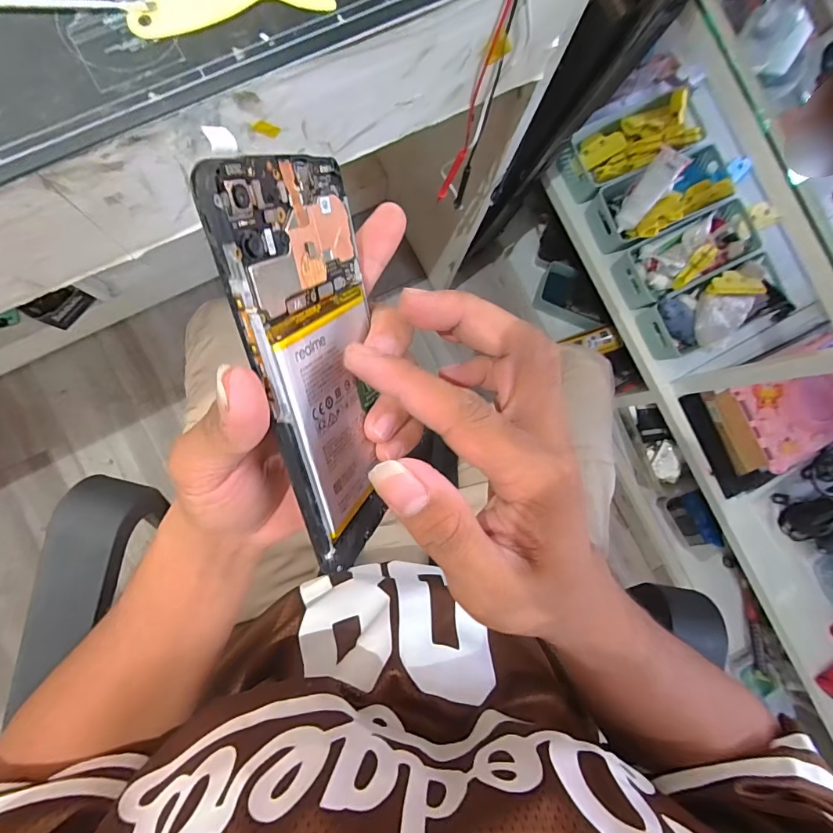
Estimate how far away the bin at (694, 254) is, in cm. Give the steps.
Edge pixels: (618, 287), (752, 224)
Physical size parallel to the image plane ≈ 25.9 cm
Size in pixels = sqrt((752 - 618)^2 + (287 - 224)^2) = 148 px
Focal length ≈ 440 px
Distance = focal length * physical size / size in pixels = 440 * 25.9 / 148 = 77.0 cm
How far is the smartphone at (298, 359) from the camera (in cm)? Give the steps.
Edge pixels: (205, 158), (348, 569)
Physical size parallel to the image plane ≈ 17.6 cm
Size in pixels = sqrt((348 - 205)^2 + (569 - 158)^2) = 435 px
Distance = focal length * physical size / size in pixels = 440 * 17.6 / 435 = 17.8 cm
